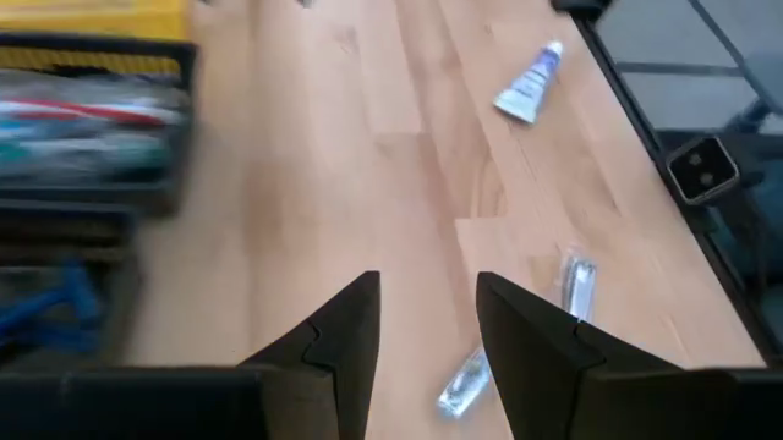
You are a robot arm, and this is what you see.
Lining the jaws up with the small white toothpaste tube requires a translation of 3.8 inches right and 1.6 inches up.
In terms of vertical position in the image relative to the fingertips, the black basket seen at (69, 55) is further up.
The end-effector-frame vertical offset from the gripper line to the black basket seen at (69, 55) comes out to 2.8 inches up.
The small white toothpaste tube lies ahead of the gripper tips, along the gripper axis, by 10.2 inches.
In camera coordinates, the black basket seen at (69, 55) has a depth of 9.7 inches.
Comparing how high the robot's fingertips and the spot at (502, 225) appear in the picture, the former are lower.
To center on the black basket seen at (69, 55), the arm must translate left.
